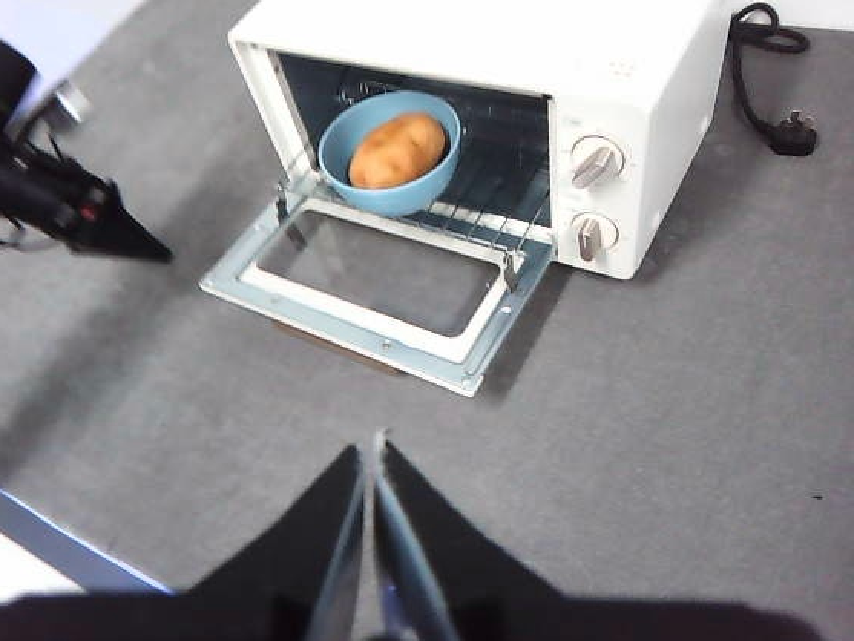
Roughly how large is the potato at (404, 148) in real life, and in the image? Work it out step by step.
True size ~ 8.8 cm
Edges: (348, 176), (442, 130)
Size in pixels = sqrt((442 - 348)**2 + (176 - 130)**2) = 105 px
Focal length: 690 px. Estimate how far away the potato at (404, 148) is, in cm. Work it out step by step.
Depth = focal length * true size / size in pixels = 690 * 8.8 / 105 = 57.8 cm
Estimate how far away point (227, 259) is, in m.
0.672
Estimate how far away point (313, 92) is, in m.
0.644
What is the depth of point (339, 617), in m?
0.096
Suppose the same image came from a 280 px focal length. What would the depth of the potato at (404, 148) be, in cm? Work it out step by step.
Depth = focal length * true size / size in pixels = 280 * 8.8 / 105 = 23.5 cm
